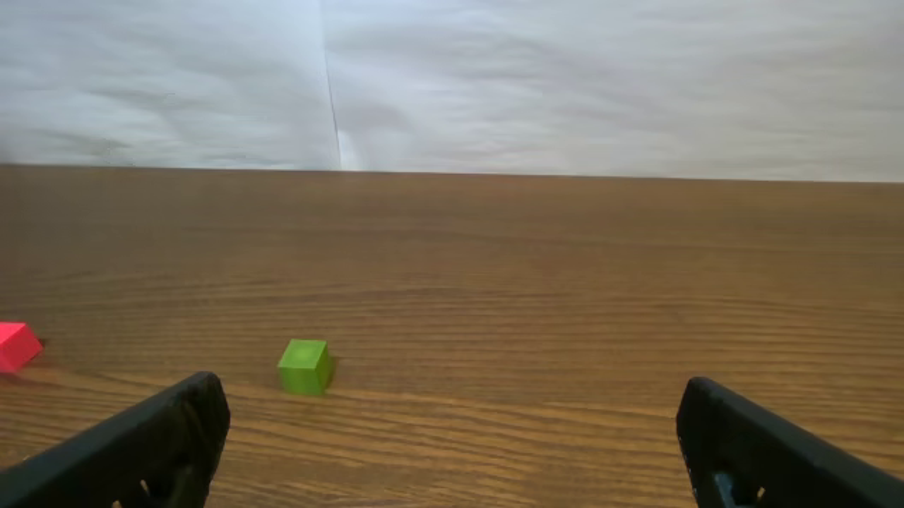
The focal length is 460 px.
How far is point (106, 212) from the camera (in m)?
0.557
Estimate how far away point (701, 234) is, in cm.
48.2
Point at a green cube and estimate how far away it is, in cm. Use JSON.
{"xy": [305, 364], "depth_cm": 30.6}
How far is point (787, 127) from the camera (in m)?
0.551
